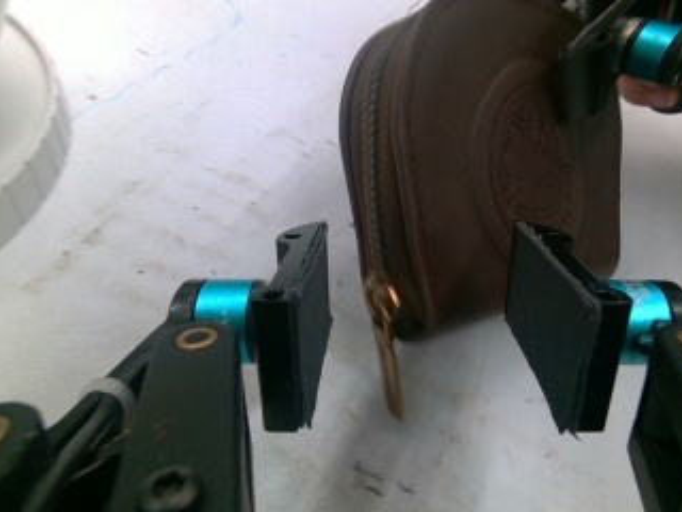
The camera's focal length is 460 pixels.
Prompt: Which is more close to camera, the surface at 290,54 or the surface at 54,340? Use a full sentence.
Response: Depth-wise, of the surface at 290,54 and the surface at 54,340, the nearer is the surface at 54,340.

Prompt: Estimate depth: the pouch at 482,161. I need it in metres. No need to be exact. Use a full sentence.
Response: The depth of the pouch at 482,161 is 0.11 m.

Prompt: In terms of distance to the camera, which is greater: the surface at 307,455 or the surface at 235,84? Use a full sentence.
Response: Between the surface at 307,455 and the surface at 235,84, the more distant from the lens is the surface at 235,84.

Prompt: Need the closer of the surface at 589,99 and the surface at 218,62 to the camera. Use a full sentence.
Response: Between the surface at 589,99 and the surface at 218,62, the one more in the foreground is the surface at 589,99.

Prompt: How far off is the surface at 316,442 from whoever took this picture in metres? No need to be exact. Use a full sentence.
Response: The distance between the camera and the surface at 316,442 comes out to 0.11 m.

